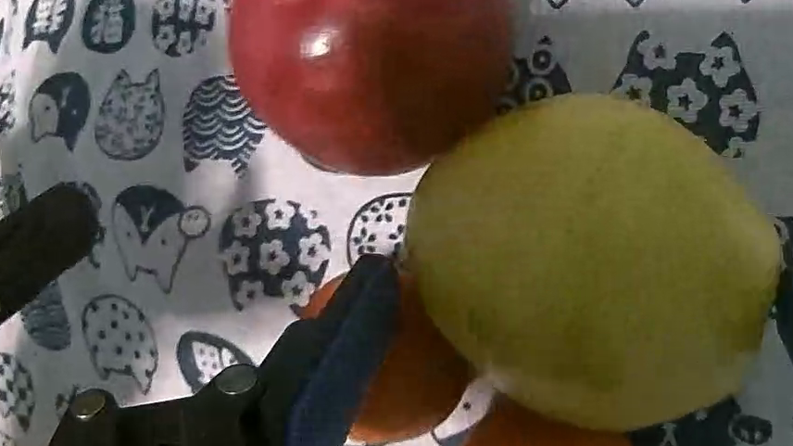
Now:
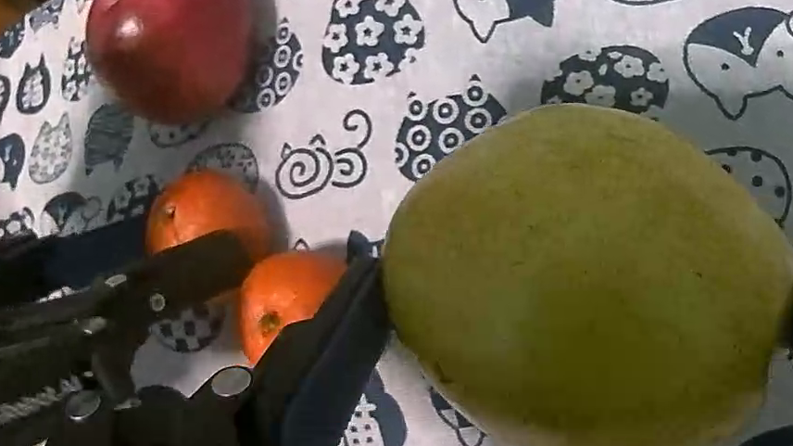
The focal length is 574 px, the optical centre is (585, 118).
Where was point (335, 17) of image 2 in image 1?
[636, 64]
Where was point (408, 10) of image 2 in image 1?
[741, 84]
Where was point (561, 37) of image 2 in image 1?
out of view
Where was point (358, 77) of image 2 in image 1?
hidden
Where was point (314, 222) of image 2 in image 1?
hidden
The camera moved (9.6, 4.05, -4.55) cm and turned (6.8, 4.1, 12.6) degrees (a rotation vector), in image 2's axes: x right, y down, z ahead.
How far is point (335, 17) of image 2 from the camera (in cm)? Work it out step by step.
Match in image 1: (636, 64)
Lens distortion: too large to triangulate
Depth ≈ 20.1 cm
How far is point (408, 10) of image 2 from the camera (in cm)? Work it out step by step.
Match in image 1: (741, 84)
Lens distortion: too large to triangulate
Depth ≈ 20.1 cm
